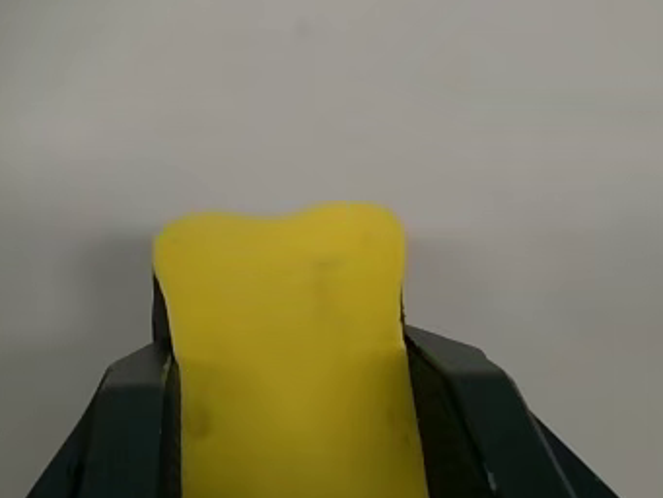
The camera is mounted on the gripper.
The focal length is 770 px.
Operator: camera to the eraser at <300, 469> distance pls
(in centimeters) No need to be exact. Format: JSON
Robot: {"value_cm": 8}
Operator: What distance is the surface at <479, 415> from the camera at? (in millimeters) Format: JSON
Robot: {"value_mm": 75}
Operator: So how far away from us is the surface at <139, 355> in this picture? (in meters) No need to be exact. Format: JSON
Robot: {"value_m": 0.09}
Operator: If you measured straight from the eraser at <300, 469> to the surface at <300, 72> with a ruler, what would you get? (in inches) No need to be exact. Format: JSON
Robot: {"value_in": 3}
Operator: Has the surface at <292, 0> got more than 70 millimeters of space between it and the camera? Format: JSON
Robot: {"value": true}
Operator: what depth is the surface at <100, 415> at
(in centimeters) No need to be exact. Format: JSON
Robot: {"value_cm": 7}
